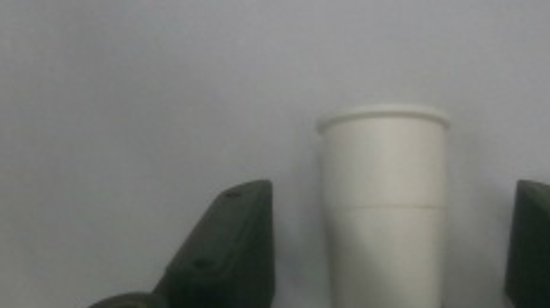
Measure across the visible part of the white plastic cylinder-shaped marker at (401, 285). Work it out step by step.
Physical span: about 1.9 cm
Opposite edges: (333, 285), (439, 285)
Apparent span = 439 - 333 = 106 px
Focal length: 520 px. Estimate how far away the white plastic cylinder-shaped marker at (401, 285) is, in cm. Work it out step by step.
Depth = focal length * physical span / apparent span = 520 * 1.9 / 106 = 9.3 cm
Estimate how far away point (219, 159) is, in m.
0.120
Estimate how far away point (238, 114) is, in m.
0.121
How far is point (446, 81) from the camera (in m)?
0.117
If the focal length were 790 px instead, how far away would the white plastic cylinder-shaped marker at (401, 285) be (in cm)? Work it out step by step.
Depth = focal length * physical span / apparent span = 790 * 1.9 / 106 = 14.2 cm
